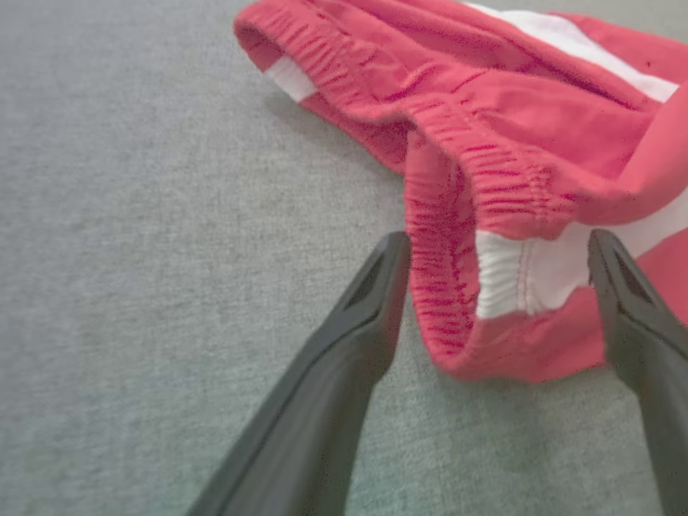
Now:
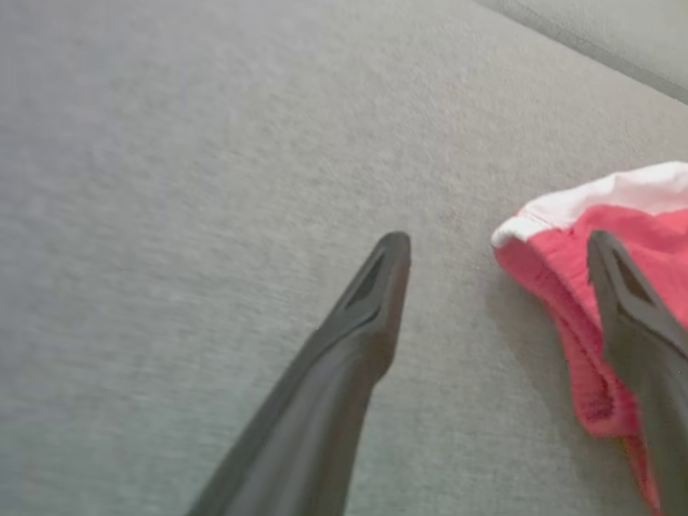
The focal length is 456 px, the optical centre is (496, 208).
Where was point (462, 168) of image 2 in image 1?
[290, 138]
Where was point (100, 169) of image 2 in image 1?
out of view
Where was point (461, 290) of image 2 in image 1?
[312, 282]
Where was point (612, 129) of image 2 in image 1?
hidden
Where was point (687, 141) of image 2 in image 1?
[588, 12]
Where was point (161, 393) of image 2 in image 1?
out of view
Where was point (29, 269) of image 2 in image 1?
out of view
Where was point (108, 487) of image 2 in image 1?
out of view
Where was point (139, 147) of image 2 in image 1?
out of view
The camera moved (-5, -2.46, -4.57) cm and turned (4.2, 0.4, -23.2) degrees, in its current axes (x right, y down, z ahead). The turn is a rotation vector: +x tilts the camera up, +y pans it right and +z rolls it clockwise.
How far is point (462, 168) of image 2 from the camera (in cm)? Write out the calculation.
In image 1: (290, 138)
Lens distortion: small
With the camera's turn undone = (290, 138) rotated by (-4.2, -0.4, 23.2) degrees = (326, 96)
Disparity in x = 326 − 462 = -136 px
Pixels from centre = 326 − 496 = -170 px
Depth = (focal length × move right − pixels from centre × move ahead) ÷ disparity = (456 × (-5) − (-170) × (-4.57)) ÷ (-136) = (-2280 − 776.9) ÷ (-136) = -3056.9 ÷ (-136) = 22.5 cm
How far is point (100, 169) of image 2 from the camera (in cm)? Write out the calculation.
In image 1: out of view, so can't triangulate
Estimated depth ≈ 14.7 cm
